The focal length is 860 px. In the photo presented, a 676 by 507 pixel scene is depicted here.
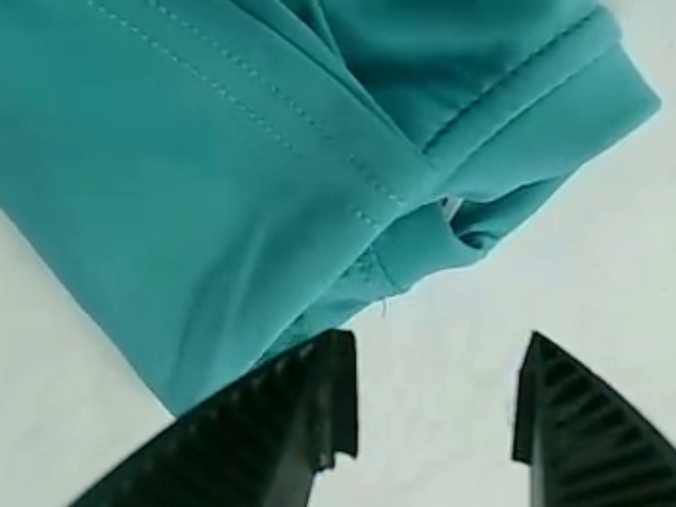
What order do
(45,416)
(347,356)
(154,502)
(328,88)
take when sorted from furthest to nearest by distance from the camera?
(45,416), (328,88), (347,356), (154,502)

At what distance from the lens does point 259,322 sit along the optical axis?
194mm

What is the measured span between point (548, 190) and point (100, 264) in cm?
10.6

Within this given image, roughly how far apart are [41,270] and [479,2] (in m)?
0.12

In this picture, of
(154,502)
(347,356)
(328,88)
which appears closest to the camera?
(154,502)

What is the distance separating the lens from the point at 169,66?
0.18 m

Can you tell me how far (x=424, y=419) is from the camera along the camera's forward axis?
230 millimetres

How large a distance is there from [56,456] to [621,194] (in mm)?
155

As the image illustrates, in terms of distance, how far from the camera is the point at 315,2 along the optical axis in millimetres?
183

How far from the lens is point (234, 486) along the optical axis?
0.10 metres

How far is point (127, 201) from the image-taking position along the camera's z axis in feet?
0.64

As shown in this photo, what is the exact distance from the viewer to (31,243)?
0.652 ft

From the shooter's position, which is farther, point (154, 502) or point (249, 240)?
point (249, 240)

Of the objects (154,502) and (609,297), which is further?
(609,297)

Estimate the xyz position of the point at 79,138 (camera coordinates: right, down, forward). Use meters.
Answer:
(-0.055, -0.024, 0.188)

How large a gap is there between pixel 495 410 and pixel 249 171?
97 millimetres

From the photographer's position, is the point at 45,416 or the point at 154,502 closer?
the point at 154,502

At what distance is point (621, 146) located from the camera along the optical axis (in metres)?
0.21

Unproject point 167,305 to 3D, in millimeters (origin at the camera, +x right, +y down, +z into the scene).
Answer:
(-39, 12, 201)

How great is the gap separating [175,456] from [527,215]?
0.13 meters

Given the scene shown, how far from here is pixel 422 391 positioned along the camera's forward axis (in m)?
0.23

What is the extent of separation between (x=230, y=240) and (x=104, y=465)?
0.227 ft

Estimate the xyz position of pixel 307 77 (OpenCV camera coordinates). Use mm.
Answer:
(-6, -36, 178)
